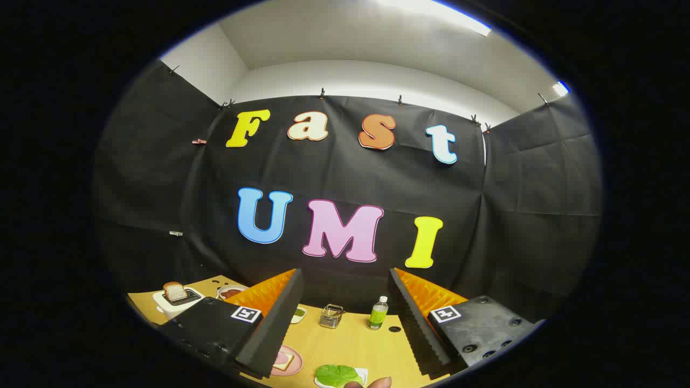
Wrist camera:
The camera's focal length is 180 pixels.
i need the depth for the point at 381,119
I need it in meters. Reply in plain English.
The point at 381,119 sits about 0.855 m away.

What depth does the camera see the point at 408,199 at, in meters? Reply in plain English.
It's roughly 0.795 m from the lens.

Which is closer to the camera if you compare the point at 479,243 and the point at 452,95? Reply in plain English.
It looks like the point at 479,243 is nearer.

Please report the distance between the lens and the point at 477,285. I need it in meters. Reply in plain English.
Roughly 0.686 m.

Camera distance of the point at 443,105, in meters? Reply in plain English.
Close to 0.915 m.

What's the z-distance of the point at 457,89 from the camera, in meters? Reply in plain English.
Somewhere near 0.935 m.

